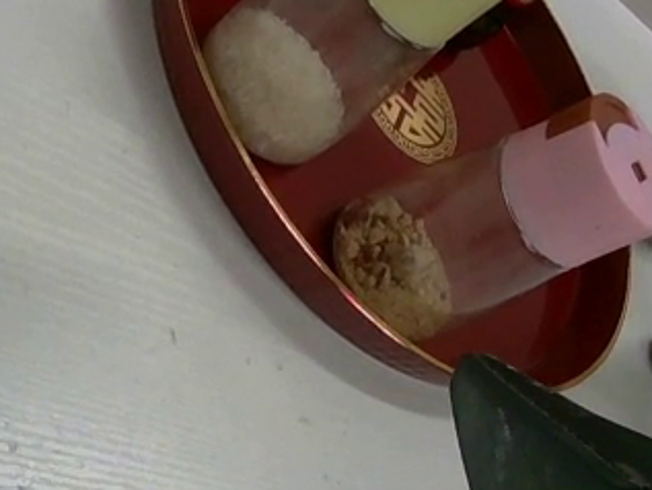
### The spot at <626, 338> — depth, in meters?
0.468 m

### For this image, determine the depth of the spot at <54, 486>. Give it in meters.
0.205 m

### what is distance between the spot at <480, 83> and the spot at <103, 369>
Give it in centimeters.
29.9 cm

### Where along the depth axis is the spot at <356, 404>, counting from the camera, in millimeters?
298 mm

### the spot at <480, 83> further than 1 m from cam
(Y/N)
N

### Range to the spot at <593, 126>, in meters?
0.250 m

